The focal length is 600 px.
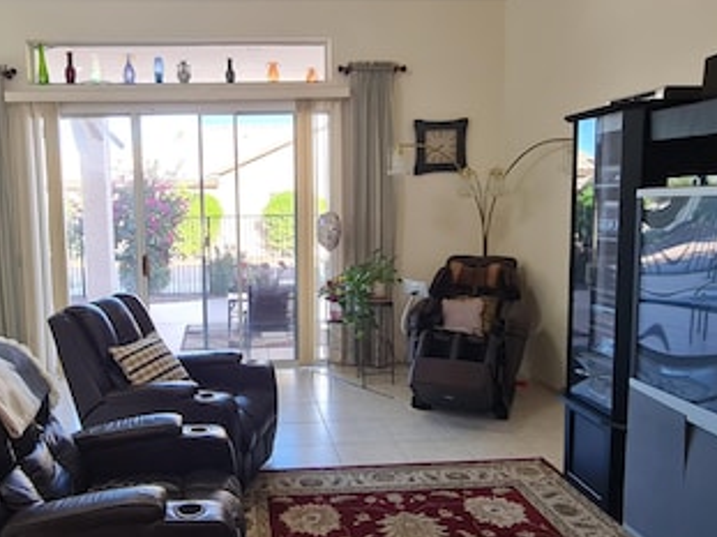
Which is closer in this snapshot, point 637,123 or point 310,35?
point 637,123

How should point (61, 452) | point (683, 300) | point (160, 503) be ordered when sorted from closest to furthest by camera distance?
point (160, 503) → point (61, 452) → point (683, 300)

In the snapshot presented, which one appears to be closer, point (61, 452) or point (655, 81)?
point (61, 452)

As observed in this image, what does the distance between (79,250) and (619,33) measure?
4214mm

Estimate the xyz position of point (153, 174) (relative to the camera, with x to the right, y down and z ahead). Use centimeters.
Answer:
(-176, -80, 481)

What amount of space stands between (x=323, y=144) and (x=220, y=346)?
1.96 m

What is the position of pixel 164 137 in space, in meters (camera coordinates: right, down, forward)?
(-1.65, -1.10, 4.78)

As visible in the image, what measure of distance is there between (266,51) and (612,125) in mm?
3030

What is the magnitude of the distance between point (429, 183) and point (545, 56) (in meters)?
1.25

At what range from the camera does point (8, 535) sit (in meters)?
1.51

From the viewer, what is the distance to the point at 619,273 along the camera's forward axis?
2.84 metres

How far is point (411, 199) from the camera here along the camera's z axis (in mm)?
5232

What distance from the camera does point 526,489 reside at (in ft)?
10.3

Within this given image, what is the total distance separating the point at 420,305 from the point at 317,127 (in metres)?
1.75

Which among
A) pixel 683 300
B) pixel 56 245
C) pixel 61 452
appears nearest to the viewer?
pixel 61 452

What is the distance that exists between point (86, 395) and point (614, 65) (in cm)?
365

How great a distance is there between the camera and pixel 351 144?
196 inches

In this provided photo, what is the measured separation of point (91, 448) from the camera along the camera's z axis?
221cm

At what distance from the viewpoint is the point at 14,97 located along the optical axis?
4337 mm

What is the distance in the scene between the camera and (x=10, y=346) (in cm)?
207

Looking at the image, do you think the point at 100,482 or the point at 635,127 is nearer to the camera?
the point at 100,482

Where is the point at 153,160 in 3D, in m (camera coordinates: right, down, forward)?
(-1.75, -0.91, 4.79)

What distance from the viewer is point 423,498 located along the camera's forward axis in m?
2.98
